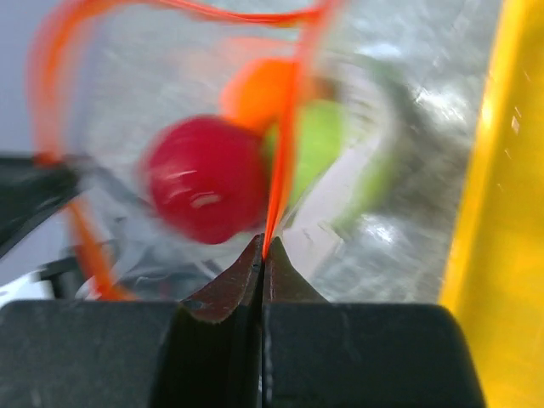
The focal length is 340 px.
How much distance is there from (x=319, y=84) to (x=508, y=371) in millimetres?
306

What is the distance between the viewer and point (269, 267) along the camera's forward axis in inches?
4.13

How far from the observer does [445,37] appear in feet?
0.91

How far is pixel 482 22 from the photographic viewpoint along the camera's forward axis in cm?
26.3

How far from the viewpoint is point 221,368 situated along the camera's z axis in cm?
5.6

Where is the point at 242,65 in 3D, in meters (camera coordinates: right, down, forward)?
(-0.042, -0.160, 0.392)

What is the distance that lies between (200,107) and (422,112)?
0.27 m

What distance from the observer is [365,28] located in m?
0.31

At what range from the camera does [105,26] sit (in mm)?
533

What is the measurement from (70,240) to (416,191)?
2.299 feet

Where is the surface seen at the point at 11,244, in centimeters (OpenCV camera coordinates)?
(-11.1, 1.7, 13.7)

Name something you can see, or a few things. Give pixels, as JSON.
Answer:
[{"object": "orange round toy fruit", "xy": [259, 89]}]

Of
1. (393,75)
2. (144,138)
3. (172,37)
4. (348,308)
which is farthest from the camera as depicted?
(144,138)

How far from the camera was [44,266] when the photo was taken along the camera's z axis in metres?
0.38

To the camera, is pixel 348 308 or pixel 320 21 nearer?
pixel 348 308

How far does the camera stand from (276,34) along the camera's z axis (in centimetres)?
36.4

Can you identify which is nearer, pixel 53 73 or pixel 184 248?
pixel 184 248

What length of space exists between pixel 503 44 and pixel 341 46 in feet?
0.50
